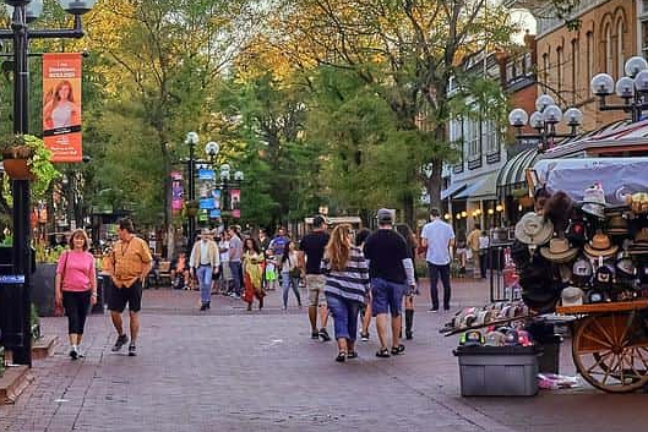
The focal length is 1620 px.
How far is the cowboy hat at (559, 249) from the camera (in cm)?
1604.7
